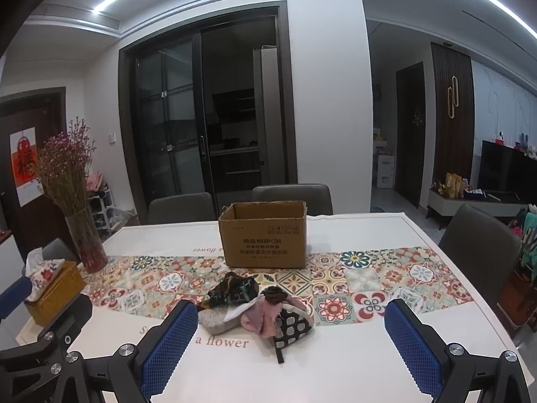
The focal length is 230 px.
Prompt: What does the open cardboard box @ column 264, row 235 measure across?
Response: Approx. 23.3 cm.

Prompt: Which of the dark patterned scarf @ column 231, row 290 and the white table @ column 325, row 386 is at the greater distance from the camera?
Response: The dark patterned scarf.

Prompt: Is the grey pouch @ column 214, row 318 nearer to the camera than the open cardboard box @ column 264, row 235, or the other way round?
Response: The grey pouch.

